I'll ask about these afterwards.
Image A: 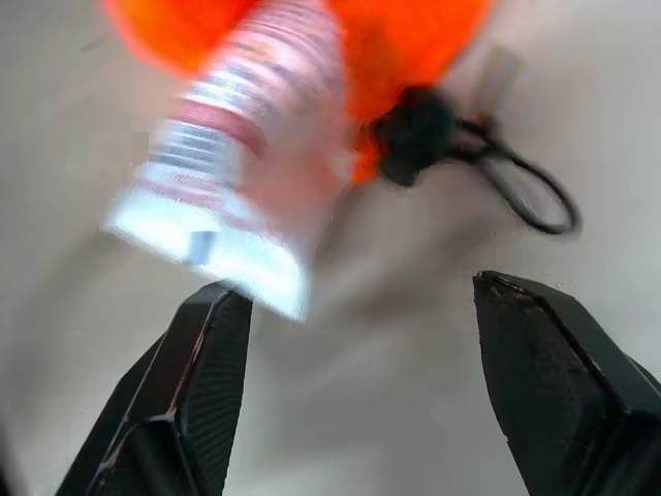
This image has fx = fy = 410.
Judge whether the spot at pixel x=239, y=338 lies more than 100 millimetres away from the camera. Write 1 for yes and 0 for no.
0
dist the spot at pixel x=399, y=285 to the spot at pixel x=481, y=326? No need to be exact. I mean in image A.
24 millimetres
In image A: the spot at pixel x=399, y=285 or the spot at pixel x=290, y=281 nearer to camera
the spot at pixel x=290, y=281
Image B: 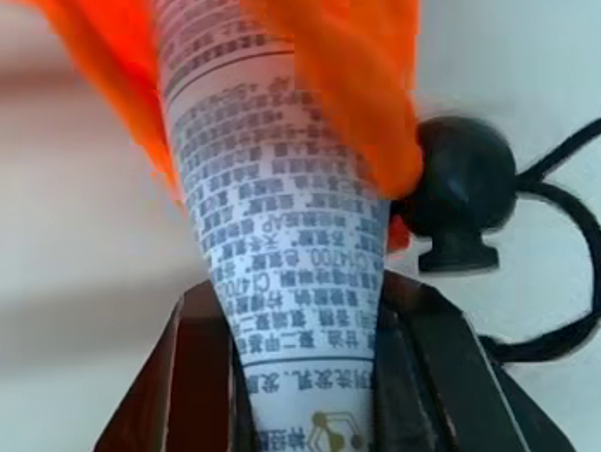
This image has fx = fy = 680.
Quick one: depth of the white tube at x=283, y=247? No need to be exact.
71 millimetres
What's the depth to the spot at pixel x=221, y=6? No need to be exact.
79 millimetres
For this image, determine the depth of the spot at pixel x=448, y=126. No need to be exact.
86 millimetres
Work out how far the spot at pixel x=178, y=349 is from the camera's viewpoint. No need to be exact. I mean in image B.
68 millimetres
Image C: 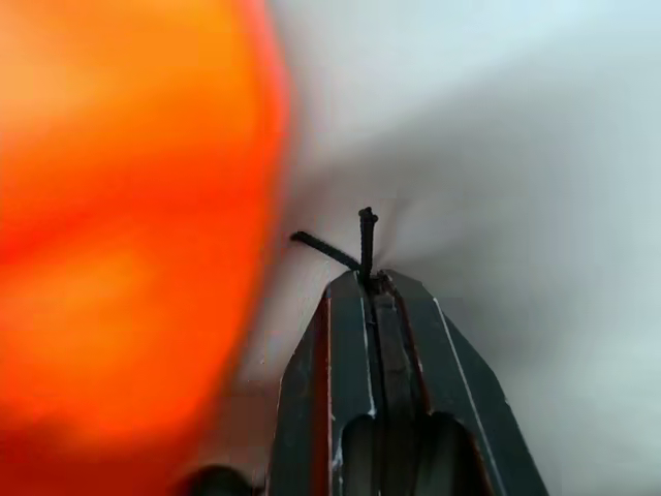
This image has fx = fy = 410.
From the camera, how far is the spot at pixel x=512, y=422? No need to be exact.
57 millimetres
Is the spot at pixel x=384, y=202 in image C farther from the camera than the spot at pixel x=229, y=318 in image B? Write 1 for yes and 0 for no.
1
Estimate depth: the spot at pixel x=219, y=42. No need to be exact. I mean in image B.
78 millimetres
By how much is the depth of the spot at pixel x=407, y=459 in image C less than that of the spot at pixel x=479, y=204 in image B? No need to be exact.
23 millimetres
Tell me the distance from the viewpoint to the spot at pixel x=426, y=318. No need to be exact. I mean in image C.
69 millimetres
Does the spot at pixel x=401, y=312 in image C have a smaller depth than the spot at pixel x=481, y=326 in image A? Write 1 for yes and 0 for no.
1
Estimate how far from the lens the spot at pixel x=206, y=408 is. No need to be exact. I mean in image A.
66 millimetres
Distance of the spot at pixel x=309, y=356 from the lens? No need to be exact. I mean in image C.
67 millimetres
